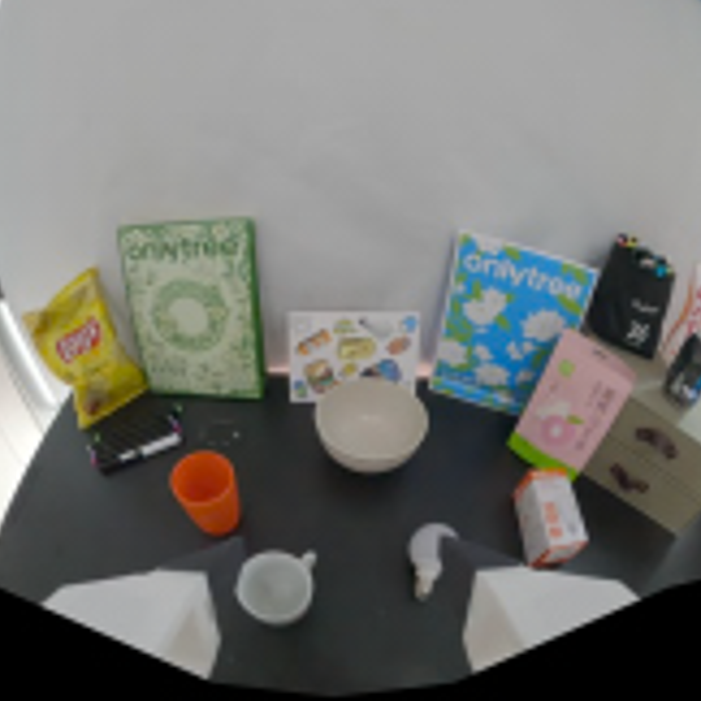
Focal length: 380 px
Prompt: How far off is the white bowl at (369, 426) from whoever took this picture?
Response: That's 56.3 cm.

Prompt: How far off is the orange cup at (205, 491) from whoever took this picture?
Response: That's 42.5 cm.

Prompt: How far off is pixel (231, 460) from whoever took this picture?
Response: That's 50.7 cm.

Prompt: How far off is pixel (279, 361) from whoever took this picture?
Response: That's 64.6 cm.

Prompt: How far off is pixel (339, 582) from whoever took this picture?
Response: That's 37.5 cm.

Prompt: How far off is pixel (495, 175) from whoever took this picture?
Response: That's 45.4 cm.

